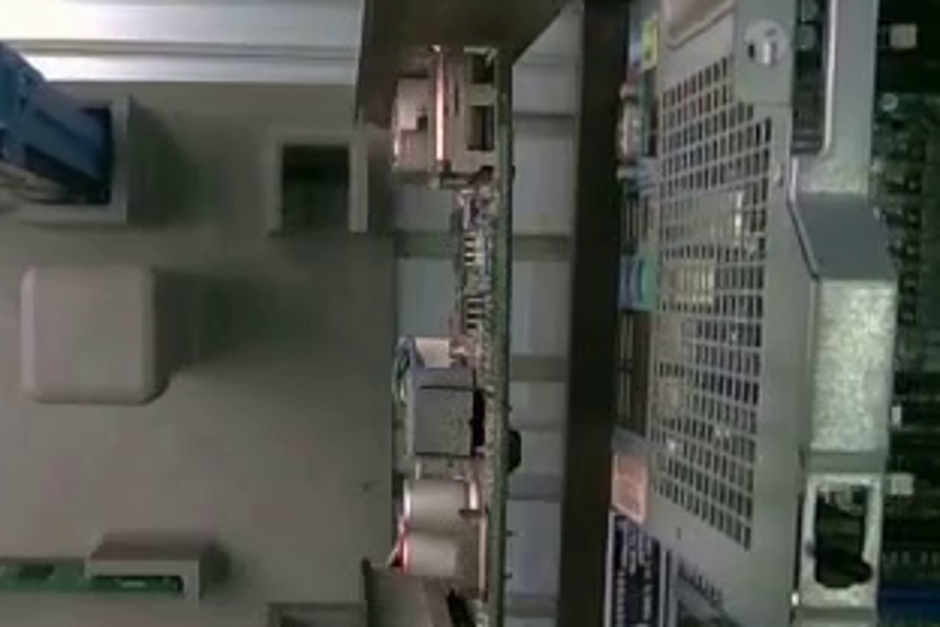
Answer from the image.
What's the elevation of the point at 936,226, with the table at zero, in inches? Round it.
0 inches.
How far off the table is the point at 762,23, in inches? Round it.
6 inches.
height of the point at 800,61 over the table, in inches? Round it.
5 inches.
